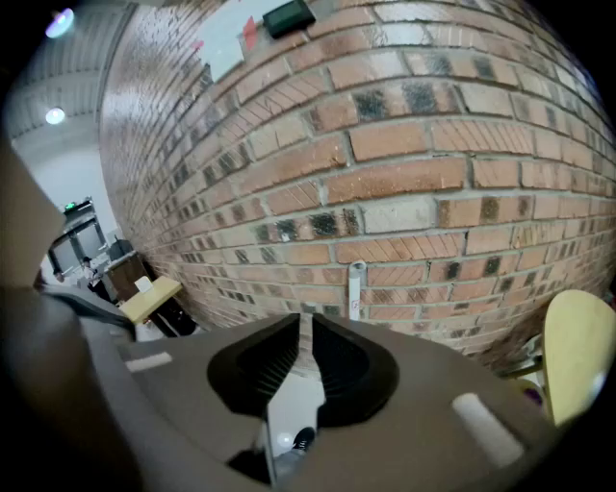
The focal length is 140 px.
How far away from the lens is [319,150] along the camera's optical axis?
0.204m

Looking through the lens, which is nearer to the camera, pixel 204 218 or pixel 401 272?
pixel 401 272

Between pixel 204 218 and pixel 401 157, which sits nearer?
pixel 401 157

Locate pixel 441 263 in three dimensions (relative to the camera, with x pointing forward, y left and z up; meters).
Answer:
(0.207, -0.241, -0.036)

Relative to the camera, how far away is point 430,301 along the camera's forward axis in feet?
0.798

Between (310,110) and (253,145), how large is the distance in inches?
4.77

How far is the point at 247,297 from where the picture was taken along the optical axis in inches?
18.60

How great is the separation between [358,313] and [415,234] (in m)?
0.204

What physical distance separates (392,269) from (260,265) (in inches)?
12.14

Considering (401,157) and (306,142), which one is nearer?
(401,157)

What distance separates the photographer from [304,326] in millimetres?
426

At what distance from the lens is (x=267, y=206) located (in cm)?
28.2

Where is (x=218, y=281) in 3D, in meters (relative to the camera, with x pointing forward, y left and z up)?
(0.504, 0.345, -0.146)

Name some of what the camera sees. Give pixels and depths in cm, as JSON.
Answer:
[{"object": "broom handle", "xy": [358, 282], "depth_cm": 27.0}, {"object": "sticker", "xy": [356, 308], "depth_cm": 29.2}]

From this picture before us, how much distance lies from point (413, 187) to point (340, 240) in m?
0.148

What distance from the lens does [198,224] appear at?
396 millimetres

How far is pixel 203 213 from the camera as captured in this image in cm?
36.6

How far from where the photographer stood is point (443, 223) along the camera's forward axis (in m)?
0.181
